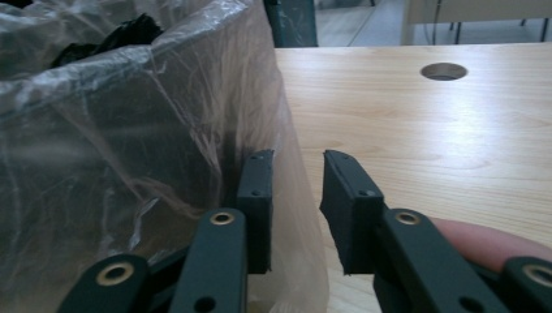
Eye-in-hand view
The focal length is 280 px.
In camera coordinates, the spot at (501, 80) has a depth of 30 centimeters.
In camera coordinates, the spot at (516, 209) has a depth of 19 centimeters.
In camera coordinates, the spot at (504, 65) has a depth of 32 centimeters.
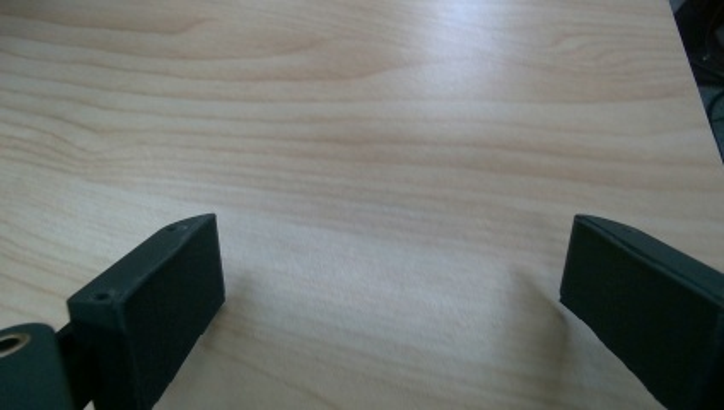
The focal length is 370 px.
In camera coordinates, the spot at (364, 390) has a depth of 10 centimeters.
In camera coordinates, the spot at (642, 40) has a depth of 18 centimeters.
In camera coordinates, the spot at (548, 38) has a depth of 18 centimeters.
